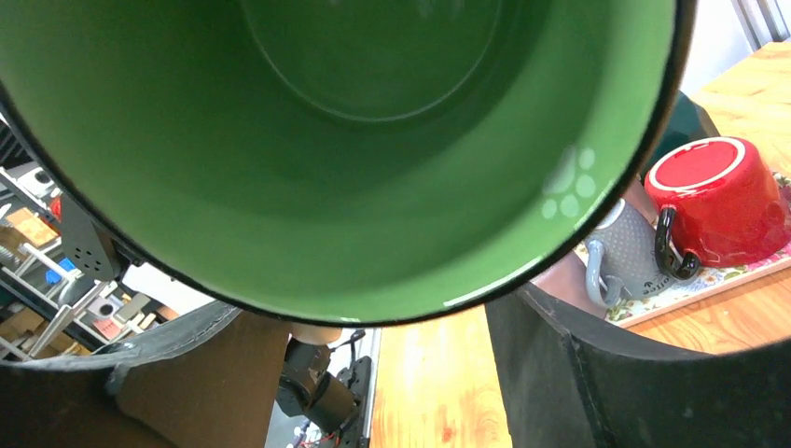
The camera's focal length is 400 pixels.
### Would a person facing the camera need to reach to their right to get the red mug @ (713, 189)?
no

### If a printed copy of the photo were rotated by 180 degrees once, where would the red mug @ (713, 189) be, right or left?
left

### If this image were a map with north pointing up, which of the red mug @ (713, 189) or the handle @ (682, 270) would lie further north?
the red mug

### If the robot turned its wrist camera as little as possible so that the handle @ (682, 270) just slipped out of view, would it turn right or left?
left

